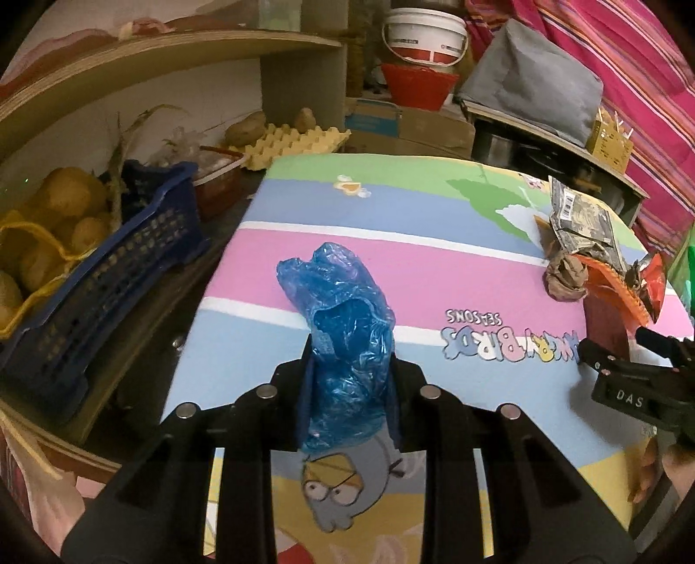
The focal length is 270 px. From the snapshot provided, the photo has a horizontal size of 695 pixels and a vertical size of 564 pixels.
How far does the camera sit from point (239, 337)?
0.554 ft

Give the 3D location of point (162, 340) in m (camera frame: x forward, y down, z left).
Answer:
(0.268, 0.079, 0.228)

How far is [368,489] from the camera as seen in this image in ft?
0.342

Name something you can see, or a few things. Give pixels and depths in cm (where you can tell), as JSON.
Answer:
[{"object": "white bucket", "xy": [426, 34]}, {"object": "dark blue crate", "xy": [108, 269]}, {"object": "curved wooden shelf", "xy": [173, 57]}, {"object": "egg tray", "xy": [295, 143], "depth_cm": 56.9}, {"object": "crumpled blue plastic bag", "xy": [342, 321], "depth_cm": 10.7}, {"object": "cartoon-printed worktop", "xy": [391, 208], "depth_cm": 28.6}]

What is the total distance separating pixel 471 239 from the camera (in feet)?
0.831

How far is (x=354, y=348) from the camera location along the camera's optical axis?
0.333 feet

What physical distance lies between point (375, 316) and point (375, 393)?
3.1cm

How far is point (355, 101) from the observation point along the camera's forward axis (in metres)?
0.634

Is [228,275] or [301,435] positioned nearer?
[301,435]

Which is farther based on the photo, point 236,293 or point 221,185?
point 221,185

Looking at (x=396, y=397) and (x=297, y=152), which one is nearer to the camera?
(x=396, y=397)

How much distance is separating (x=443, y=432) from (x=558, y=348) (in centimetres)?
17.9

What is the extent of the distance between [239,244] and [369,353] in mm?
188

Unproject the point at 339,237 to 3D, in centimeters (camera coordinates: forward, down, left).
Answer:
(24.7, -3.6, 0.8)

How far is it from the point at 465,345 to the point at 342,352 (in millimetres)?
108

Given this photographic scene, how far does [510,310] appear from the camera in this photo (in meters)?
0.189

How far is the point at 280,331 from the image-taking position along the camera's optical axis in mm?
175

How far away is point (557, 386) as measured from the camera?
0.138m
